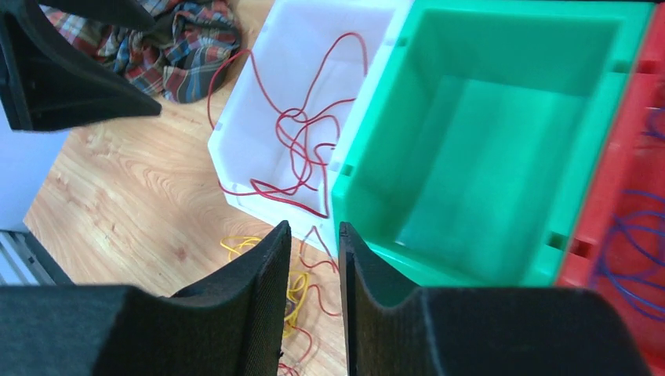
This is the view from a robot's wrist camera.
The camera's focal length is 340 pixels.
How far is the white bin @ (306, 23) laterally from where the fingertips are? It's 1.5 centimeters left.
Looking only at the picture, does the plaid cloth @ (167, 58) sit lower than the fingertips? No.
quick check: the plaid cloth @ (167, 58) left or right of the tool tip From what I can see, left.
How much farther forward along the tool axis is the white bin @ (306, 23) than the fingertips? 21.0 centimeters forward.
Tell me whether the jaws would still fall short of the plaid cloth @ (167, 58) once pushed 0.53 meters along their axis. no
